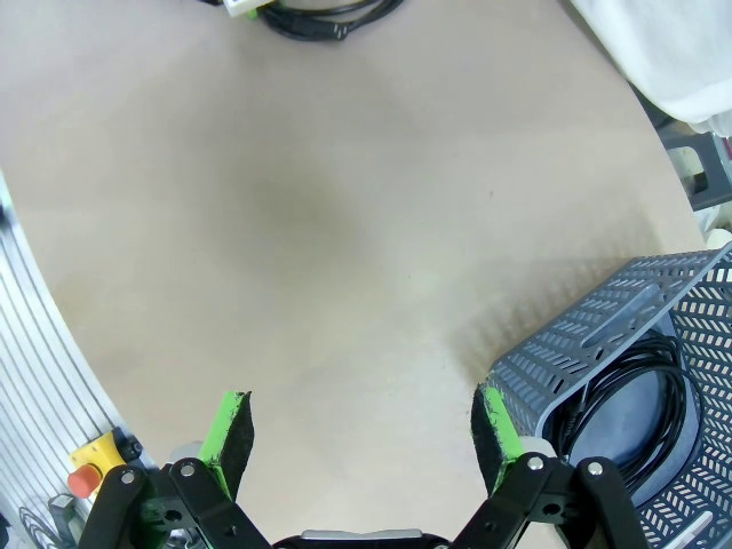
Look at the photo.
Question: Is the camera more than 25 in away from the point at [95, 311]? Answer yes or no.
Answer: no

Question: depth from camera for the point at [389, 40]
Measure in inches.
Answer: around 12.4 in

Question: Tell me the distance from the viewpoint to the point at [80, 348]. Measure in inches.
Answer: around 12.8 in

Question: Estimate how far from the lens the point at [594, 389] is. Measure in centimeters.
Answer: around 30.7 cm

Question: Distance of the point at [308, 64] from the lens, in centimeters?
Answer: around 31.5 cm

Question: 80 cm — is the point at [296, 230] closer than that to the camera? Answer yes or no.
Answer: yes

